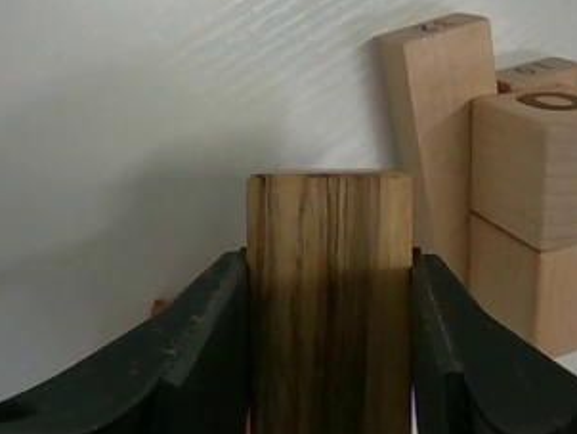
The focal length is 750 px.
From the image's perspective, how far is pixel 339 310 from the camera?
0.132 m

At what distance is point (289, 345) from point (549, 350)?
0.076 m

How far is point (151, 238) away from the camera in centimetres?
17.8

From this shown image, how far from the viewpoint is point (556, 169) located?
15.7 cm

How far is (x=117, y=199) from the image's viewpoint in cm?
17.2

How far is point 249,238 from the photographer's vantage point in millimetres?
131

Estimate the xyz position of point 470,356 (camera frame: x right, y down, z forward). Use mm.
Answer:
(22, 17, 90)

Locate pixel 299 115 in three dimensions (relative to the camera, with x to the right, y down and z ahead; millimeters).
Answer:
(3, -24, 179)

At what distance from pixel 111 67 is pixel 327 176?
0.061m

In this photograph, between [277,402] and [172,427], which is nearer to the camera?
[172,427]

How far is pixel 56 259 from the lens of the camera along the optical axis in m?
0.172

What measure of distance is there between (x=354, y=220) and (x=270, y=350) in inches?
1.08

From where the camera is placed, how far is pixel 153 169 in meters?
0.172

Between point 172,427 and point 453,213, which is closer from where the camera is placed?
point 172,427

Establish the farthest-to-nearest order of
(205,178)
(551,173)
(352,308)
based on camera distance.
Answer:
(205,178) → (551,173) → (352,308)

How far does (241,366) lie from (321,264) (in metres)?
0.022

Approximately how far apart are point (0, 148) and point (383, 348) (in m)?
0.089

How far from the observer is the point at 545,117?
0.157 m

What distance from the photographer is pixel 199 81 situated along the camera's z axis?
16.8 centimetres

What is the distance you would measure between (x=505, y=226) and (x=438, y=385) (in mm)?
90

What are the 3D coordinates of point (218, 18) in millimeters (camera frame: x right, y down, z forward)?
(-15, -44, 165)

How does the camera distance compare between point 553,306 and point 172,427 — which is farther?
point 553,306

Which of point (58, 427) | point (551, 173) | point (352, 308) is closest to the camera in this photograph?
point (58, 427)
